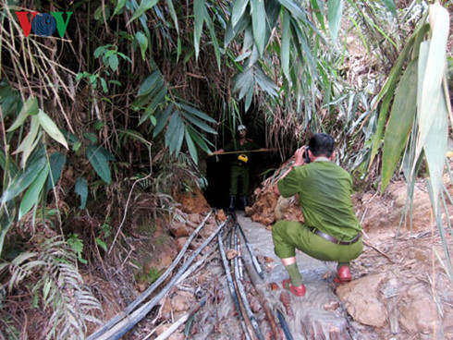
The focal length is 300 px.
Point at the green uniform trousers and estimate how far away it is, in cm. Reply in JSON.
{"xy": [310, 243], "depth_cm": 195.0}
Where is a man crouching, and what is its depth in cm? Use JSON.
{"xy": [318, 214], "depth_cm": 197.0}
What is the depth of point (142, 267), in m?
2.31
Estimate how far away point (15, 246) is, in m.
1.61
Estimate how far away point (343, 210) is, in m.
1.93
